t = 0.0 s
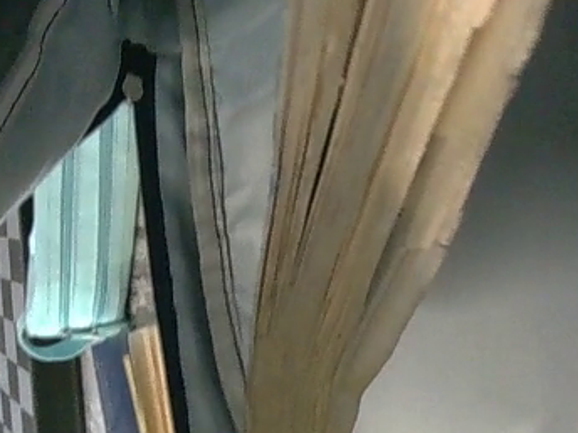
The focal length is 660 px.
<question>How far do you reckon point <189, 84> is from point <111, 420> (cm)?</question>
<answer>32.2</answer>
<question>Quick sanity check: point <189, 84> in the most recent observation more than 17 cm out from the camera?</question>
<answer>Yes</answer>
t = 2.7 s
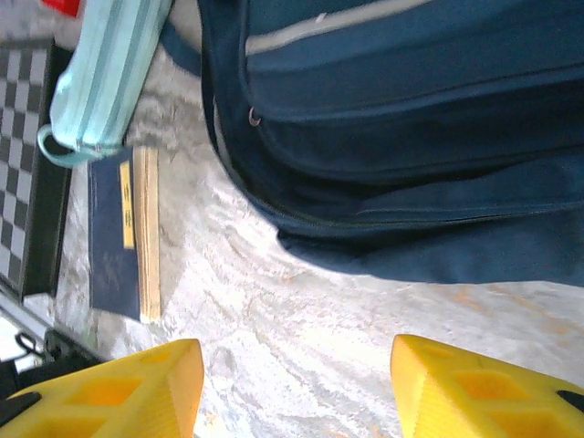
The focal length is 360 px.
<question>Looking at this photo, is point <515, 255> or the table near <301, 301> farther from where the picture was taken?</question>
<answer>table near <301, 301></answer>
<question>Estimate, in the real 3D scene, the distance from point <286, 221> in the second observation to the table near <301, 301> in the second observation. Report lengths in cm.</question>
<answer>10.3</answer>
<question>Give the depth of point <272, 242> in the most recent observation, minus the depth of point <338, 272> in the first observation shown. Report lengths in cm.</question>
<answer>23.5</answer>
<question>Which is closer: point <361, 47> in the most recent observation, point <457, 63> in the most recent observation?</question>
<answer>point <457, 63> in the most recent observation</answer>
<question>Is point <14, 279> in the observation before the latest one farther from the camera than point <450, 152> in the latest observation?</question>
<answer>Yes</answer>
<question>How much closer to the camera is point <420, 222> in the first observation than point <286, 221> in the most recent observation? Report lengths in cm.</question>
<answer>14.0</answer>
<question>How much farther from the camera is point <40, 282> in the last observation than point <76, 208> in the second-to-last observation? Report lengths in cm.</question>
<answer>6.7</answer>
